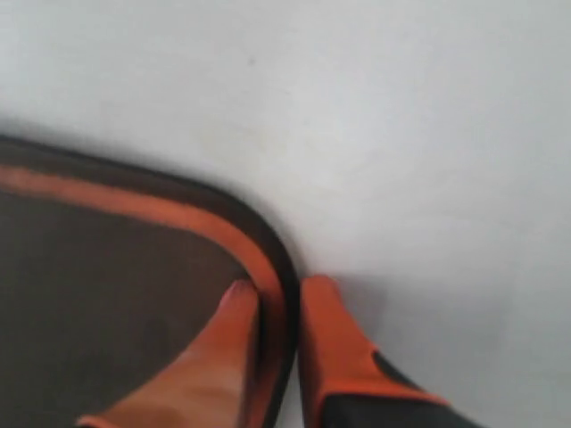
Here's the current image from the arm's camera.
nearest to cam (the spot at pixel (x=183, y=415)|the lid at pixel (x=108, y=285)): the spot at pixel (x=183, y=415)
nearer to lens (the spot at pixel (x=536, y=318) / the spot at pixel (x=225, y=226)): the spot at pixel (x=225, y=226)
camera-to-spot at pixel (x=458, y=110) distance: 11 cm
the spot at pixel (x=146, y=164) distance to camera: 11 cm
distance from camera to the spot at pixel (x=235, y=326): 9 cm
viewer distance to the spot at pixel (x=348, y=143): 11 cm
